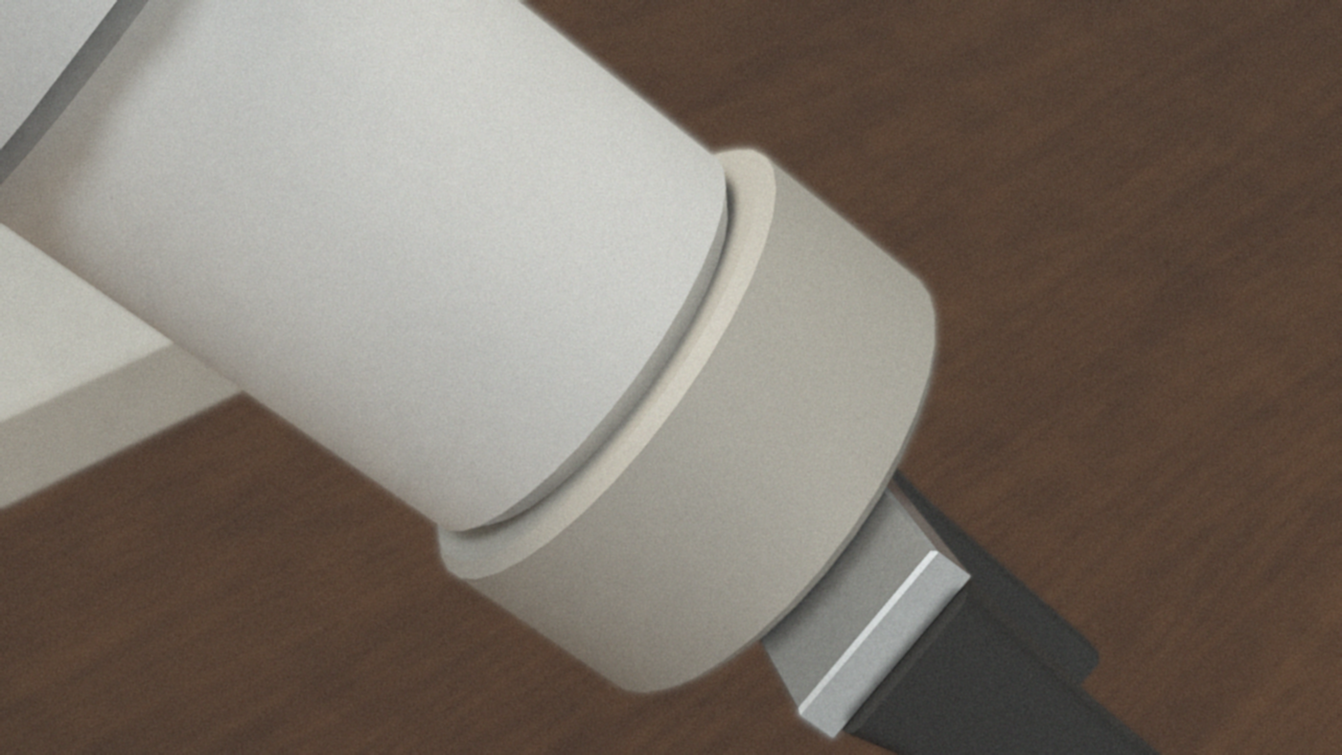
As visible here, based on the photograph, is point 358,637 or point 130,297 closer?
point 130,297

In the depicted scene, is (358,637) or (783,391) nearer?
(783,391)

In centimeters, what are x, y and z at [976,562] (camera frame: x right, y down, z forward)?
(4.5, 2.7, 34.7)

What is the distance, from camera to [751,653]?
180.3 centimetres

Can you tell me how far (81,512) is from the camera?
1.907 metres

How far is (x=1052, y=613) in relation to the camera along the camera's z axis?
353 mm

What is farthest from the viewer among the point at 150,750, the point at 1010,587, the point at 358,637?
the point at 358,637

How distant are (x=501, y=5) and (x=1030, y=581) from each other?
1.674m

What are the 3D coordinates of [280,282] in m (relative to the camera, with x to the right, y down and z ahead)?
(-0.043, -0.010, 0.259)

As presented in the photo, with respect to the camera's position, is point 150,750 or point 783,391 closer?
point 783,391

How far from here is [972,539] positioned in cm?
35.3

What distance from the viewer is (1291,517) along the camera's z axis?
200.6 centimetres

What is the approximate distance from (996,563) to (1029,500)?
1676 mm

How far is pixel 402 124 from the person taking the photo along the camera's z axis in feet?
0.842

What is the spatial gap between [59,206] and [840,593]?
3.84 inches

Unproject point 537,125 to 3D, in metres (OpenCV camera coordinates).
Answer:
(-0.015, -0.028, 0.265)

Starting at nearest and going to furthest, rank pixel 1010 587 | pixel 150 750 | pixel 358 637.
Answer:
pixel 1010 587 → pixel 150 750 → pixel 358 637

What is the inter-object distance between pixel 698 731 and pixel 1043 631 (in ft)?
4.548

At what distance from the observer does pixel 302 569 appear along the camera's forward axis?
1859 mm

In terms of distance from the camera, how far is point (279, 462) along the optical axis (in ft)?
6.512

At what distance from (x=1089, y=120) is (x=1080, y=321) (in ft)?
1.531

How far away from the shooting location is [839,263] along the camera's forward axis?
0.282 metres

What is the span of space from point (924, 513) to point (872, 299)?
0.068 meters
